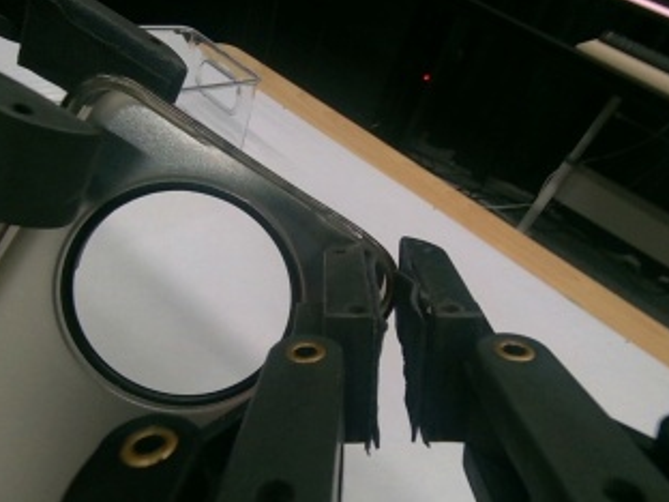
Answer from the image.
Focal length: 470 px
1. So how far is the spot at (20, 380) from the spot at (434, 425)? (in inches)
3.0 inches or so.
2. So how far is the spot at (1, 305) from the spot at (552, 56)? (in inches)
43.6 inches or so.
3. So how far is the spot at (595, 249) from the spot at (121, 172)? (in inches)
84.4 inches or so.
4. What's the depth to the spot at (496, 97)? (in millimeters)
The depth is 1924 millimeters.
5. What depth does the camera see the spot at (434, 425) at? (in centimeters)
I'd estimate 7.9 centimeters.
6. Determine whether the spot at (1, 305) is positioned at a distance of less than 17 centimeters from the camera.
yes
